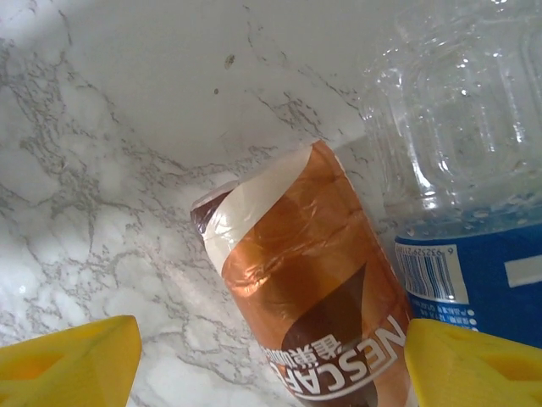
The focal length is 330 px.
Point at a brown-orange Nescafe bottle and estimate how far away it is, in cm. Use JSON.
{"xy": [309, 292], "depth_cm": 9.9}
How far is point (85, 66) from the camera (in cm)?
17.2
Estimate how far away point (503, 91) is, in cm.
15.0
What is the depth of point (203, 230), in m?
0.106
